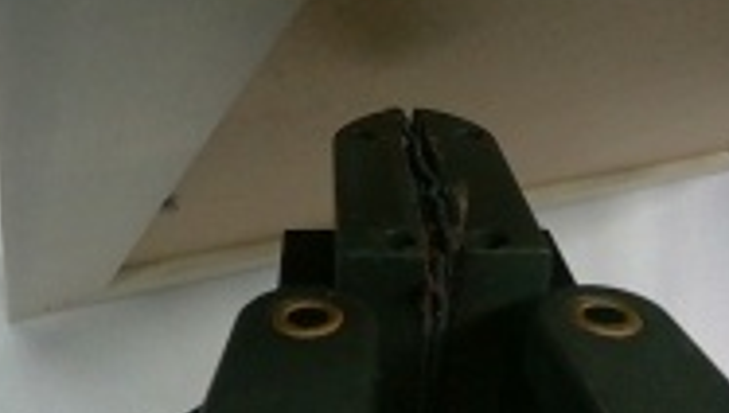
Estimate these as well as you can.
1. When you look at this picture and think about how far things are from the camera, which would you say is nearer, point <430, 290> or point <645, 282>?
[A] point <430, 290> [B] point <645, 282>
[A]
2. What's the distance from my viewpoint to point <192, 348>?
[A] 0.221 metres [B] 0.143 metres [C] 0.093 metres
[A]
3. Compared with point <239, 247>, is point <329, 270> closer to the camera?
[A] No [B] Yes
[B]
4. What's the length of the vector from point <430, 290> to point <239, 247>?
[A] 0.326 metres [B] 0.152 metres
[B]
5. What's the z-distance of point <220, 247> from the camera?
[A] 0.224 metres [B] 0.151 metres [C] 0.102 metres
[A]
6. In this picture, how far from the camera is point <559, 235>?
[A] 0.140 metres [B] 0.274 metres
[B]
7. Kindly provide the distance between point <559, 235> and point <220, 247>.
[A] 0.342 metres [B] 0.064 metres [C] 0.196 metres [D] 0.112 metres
[D]
